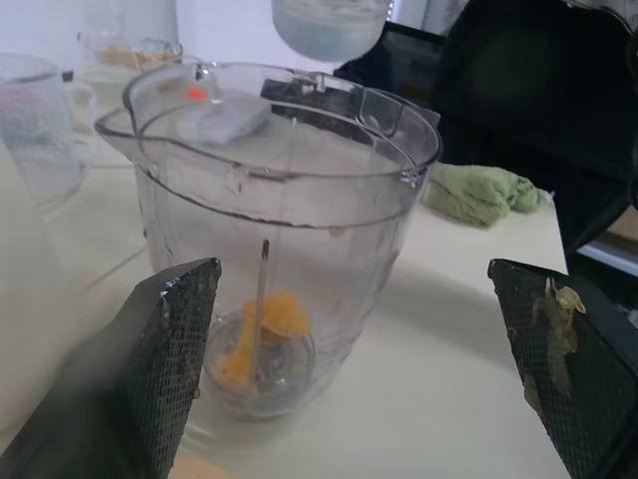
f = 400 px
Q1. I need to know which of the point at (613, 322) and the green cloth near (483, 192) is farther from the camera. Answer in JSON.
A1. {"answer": "green cloth near (483, 192)"}

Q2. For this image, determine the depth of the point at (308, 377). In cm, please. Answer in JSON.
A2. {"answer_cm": 23.3}

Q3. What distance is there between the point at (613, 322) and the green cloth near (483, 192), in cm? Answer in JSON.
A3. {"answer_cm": 43.8}

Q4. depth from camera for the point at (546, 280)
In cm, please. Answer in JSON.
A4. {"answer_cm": 7.6}

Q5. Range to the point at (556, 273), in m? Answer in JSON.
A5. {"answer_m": 0.078}

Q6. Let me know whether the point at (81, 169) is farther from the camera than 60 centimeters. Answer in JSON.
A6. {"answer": false}

